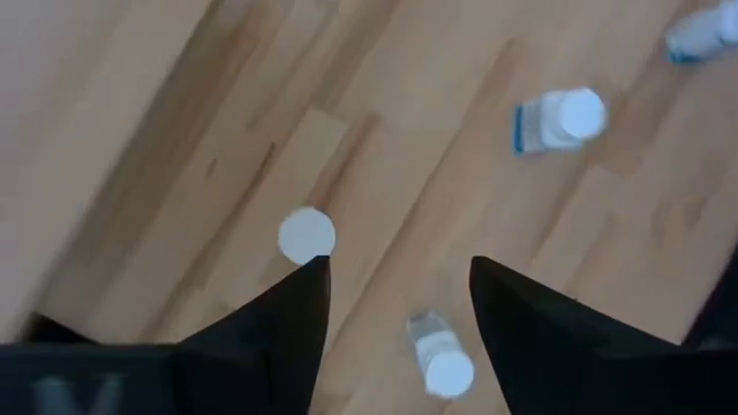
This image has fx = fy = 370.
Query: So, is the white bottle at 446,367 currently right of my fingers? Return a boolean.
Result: True
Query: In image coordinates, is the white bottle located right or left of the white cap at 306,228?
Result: right
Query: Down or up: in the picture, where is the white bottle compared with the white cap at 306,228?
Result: down
